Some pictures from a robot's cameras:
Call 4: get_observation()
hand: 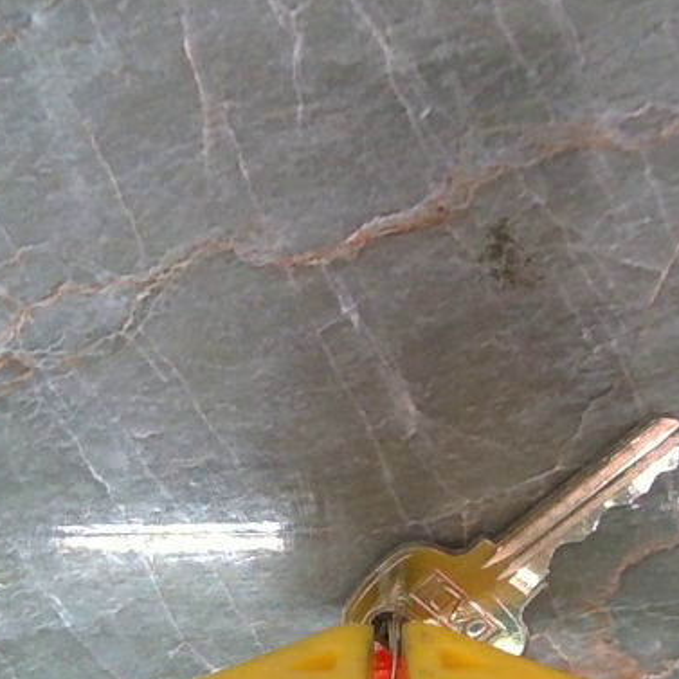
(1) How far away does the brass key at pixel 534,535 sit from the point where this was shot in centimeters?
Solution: It's about 9.5 cm away.
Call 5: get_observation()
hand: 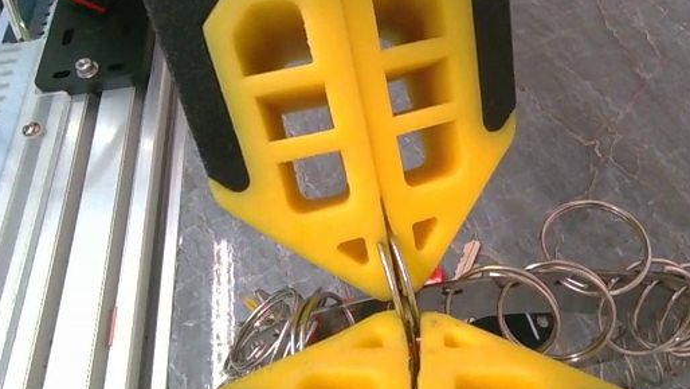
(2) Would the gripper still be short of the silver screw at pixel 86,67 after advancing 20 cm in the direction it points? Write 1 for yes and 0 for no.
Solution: 1
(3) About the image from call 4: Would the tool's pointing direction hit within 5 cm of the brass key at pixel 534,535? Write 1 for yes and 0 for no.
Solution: 1
